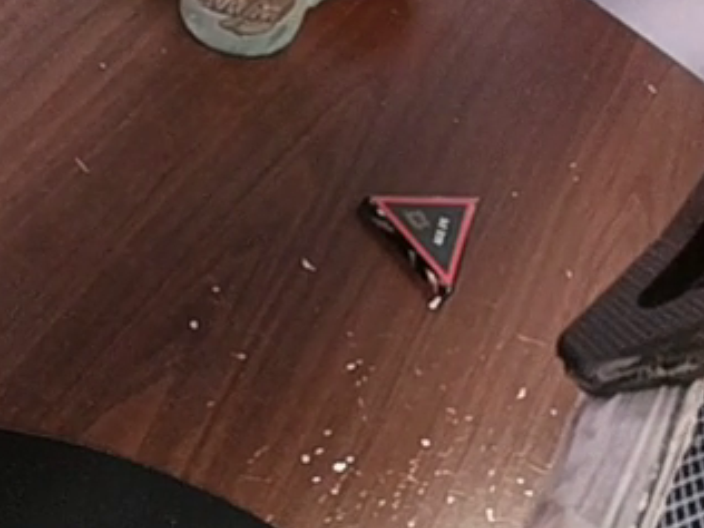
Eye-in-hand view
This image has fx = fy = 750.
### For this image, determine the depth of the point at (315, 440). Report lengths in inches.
Maybe 12.8 inches.

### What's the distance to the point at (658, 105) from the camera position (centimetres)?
Depth: 54.7 centimetres.

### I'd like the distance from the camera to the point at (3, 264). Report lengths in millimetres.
That's 316 millimetres.

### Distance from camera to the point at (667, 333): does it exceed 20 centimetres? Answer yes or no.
No.

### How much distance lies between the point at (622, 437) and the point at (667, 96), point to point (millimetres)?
Approximately 534 millimetres.

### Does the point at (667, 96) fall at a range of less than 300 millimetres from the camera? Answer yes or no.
No.

